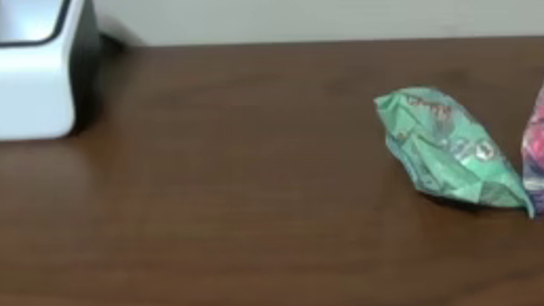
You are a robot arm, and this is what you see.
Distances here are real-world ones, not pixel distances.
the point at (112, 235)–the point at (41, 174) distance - 9.0cm.
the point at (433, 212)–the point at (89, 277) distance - 19.1cm.
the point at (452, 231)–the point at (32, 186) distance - 26.2cm.
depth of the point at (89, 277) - 36.8cm.
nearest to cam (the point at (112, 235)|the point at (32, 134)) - The point at (112, 235).
